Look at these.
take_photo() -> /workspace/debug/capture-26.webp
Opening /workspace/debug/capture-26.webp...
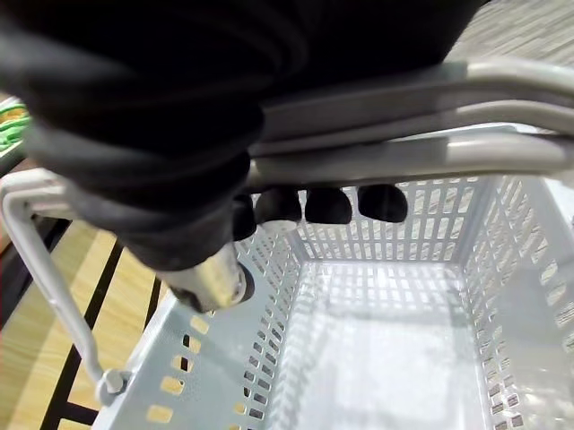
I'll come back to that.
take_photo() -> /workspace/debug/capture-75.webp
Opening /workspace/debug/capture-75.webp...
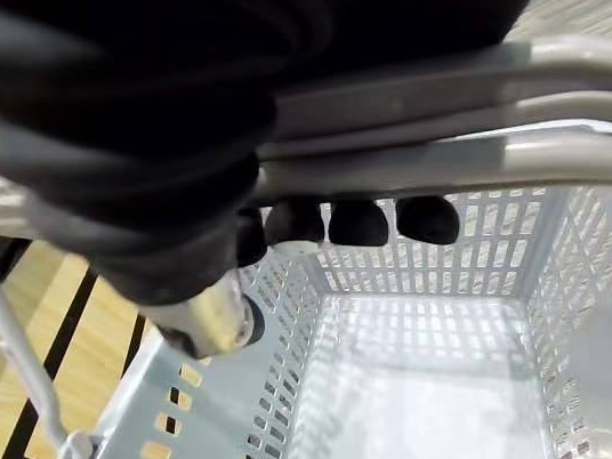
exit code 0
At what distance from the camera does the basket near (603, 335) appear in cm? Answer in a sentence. It's about 19.4cm away.
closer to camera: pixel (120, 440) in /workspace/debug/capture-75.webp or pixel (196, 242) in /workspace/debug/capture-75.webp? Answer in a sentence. The closer one is pixel (196, 242) in /workspace/debug/capture-75.webp.
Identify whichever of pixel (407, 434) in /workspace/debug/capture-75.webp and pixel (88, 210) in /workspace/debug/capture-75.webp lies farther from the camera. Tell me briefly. Pixel (407, 434) in /workspace/debug/capture-75.webp.
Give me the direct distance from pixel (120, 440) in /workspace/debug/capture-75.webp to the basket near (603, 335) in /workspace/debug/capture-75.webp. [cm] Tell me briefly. Roughly 26.3cm.
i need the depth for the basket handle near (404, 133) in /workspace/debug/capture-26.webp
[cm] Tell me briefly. Roughly 6.8cm from the viewpoint.
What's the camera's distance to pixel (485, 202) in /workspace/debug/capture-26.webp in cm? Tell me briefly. About 25.1cm.
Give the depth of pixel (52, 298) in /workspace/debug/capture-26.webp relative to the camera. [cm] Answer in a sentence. It's roughly 12.9cm from the lens.
